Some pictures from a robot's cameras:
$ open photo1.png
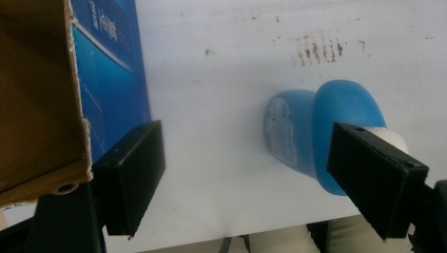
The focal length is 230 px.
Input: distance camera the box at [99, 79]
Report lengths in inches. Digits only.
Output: 6.7
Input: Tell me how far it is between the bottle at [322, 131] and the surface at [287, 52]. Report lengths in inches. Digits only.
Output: 7.4
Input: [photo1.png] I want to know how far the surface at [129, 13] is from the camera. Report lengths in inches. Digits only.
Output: 10.2
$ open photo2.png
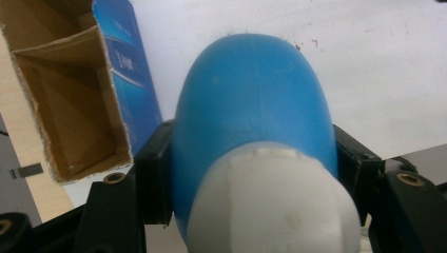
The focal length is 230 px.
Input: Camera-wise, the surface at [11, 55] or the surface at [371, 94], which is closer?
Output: surface at [11, 55]
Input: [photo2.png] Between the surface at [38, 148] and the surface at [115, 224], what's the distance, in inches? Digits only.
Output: 20.0
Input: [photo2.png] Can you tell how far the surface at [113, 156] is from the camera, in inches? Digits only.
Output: 14.8
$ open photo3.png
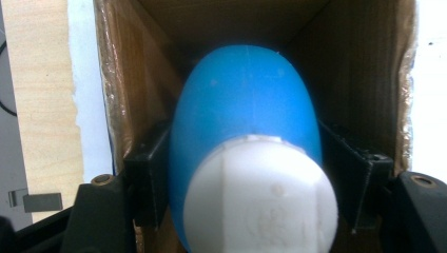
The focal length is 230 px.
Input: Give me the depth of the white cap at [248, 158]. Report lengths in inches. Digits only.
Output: 2.4
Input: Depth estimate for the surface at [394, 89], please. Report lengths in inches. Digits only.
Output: 3.0
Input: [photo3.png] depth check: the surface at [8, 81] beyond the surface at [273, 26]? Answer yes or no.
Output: Yes
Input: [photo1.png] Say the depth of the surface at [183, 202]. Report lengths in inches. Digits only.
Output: 12.4
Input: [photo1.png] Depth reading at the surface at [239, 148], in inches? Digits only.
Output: 12.4
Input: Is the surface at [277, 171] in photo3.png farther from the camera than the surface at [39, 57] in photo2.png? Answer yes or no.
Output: No
